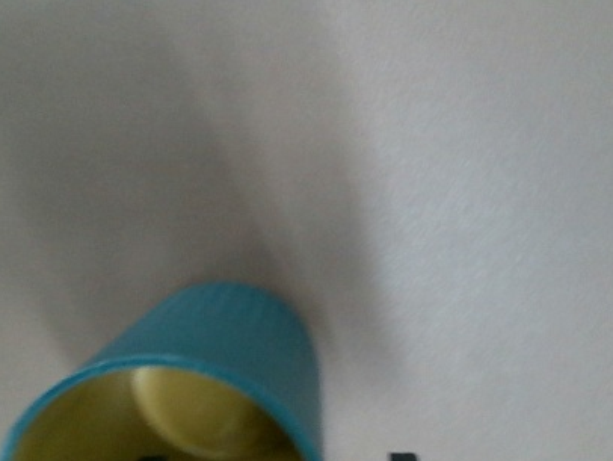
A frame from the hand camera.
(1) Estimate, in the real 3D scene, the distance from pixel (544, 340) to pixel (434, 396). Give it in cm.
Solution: about 4.8 centimetres
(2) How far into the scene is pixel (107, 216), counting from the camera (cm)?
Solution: about 22.4 centimetres
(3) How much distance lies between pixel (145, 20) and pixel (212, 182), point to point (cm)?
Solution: about 6.2 centimetres
